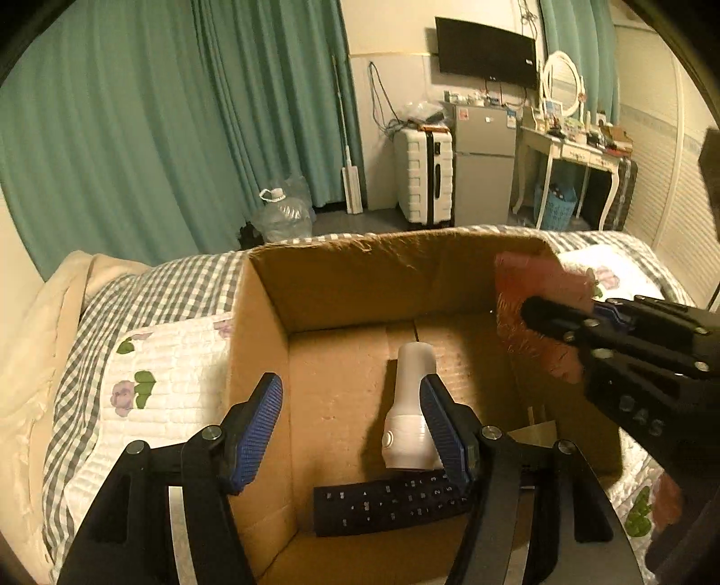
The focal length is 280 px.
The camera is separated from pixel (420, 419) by 175 mm.
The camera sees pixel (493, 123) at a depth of 1153 mm.
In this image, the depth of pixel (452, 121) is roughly 1196 mm.
